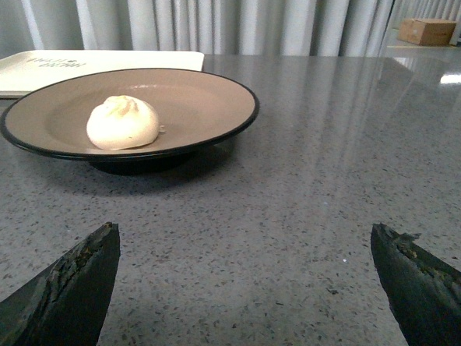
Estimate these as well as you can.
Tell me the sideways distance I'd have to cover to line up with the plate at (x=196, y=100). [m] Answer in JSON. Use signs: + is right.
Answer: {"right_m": -0.026}
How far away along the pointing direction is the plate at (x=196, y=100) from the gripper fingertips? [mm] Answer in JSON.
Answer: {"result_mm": 248}
